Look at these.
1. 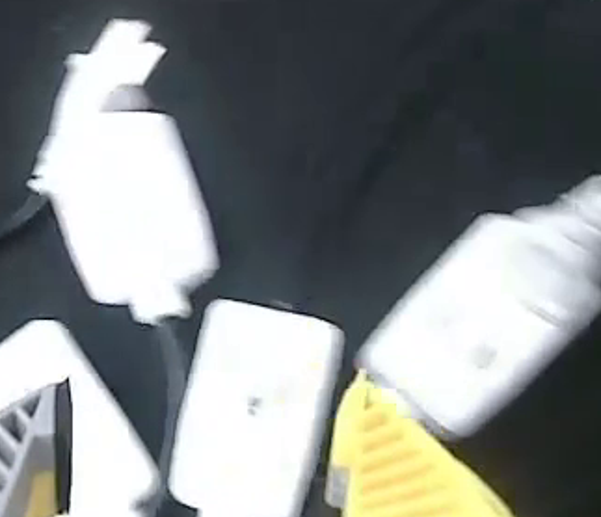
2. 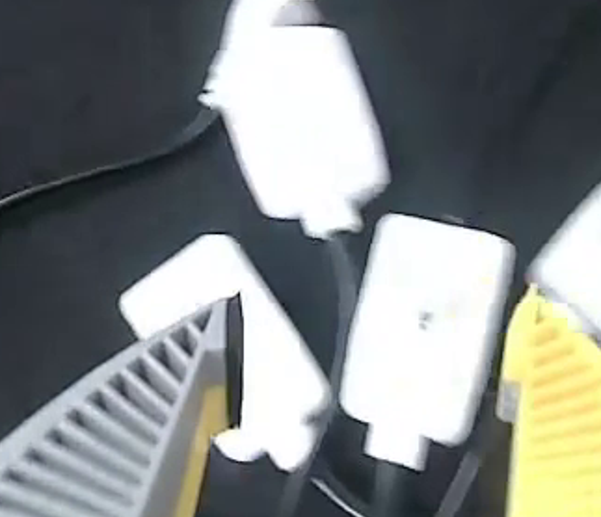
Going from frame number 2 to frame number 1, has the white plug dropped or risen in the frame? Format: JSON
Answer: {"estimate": "dropped"}
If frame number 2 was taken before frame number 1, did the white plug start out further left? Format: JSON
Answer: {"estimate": "no"}
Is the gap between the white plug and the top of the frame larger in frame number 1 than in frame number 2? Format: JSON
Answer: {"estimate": "yes"}
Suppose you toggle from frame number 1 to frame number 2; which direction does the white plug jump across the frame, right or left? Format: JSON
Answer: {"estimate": "right"}
